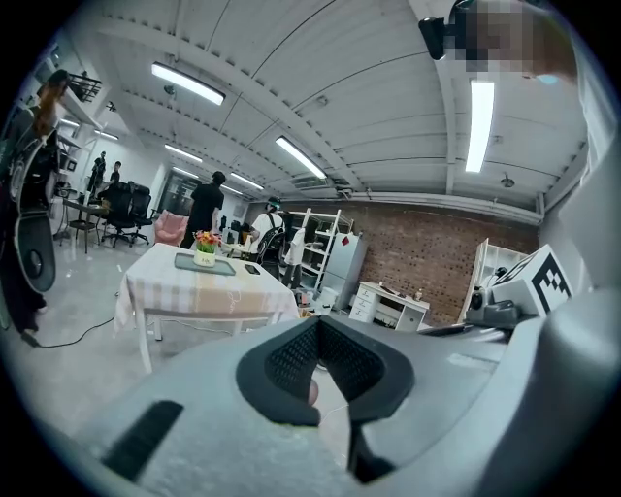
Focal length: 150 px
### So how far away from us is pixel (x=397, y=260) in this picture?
Roughly 273.3 centimeters from the viewpoint.

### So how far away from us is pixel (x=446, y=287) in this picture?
Roughly 203.3 centimeters from the viewpoint.

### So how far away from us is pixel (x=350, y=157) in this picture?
Roughly 254.9 centimeters from the viewpoint.

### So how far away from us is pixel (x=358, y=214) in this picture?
Roughly 353.5 centimeters from the viewpoint.

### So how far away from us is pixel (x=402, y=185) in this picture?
Roughly 283.0 centimeters from the viewpoint.

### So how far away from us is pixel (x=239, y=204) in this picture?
Roughly 586.7 centimeters from the viewpoint.

